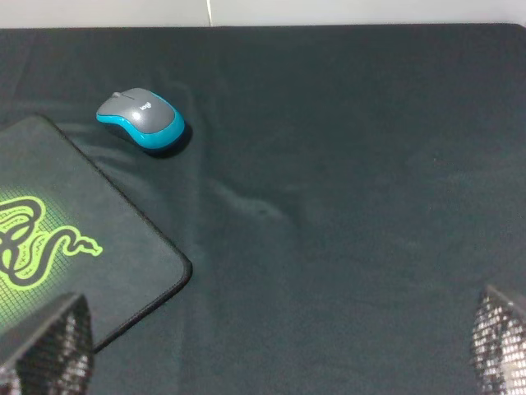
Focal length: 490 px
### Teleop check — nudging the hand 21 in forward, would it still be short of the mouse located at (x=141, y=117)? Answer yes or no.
no

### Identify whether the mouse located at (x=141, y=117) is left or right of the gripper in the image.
left

